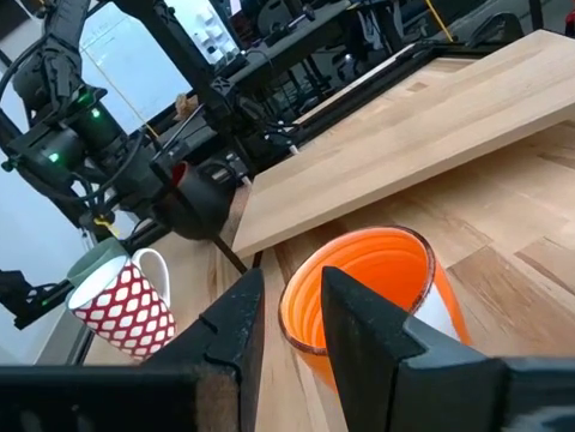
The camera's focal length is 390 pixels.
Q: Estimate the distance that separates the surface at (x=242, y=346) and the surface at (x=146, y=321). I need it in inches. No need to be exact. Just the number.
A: 16
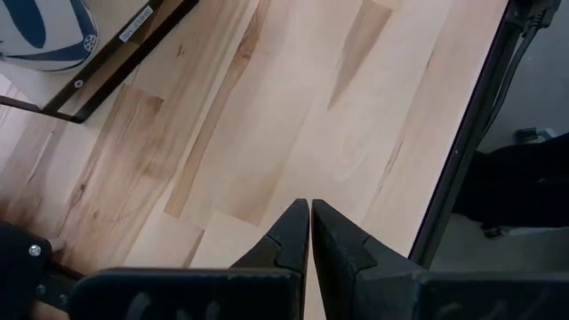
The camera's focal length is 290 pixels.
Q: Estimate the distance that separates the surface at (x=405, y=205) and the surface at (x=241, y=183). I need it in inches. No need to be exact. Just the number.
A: 6
